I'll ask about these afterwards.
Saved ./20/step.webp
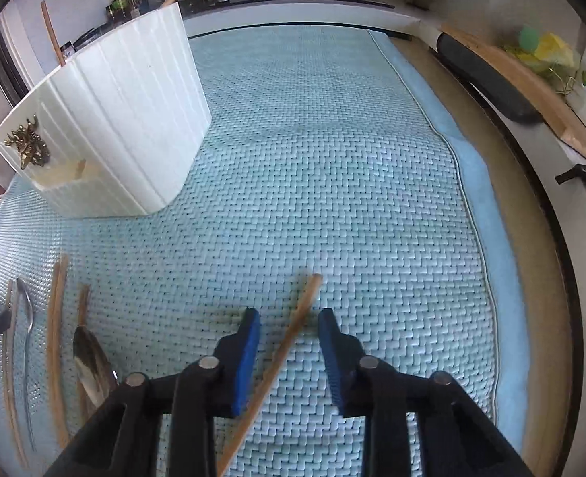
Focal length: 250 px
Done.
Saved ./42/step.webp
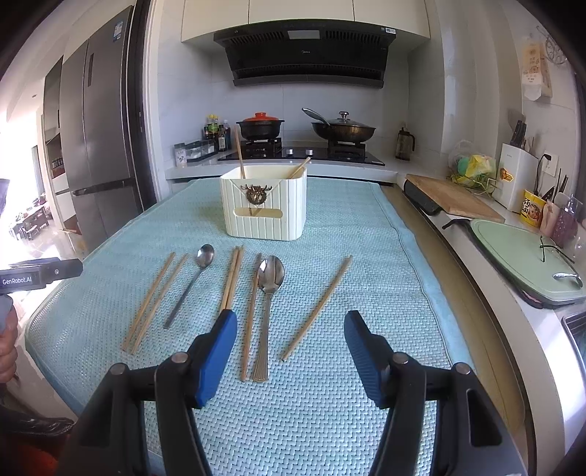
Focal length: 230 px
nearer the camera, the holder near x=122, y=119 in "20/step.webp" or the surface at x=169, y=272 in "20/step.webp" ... The holder near x=122, y=119 in "20/step.webp".
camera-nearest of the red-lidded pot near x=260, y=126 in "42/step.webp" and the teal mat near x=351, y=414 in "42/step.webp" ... The teal mat.
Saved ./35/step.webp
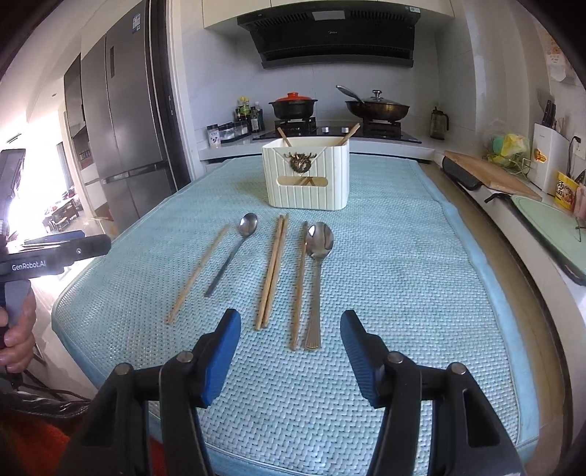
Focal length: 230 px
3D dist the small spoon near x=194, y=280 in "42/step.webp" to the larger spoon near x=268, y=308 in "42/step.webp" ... 5.4 in.
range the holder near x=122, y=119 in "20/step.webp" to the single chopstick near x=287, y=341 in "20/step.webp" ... 5.7 in.
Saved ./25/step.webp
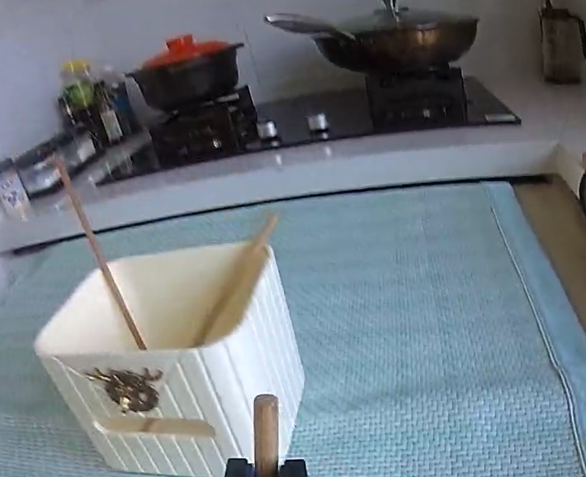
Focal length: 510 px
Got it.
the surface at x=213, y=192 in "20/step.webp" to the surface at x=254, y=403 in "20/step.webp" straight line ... 5.4 in.
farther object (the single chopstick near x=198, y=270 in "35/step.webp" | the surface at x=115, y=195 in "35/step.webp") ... The surface at x=115, y=195 in "35/step.webp".
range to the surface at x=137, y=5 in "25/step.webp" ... 46.8 in.
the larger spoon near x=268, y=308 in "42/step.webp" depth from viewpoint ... 11.5 in.
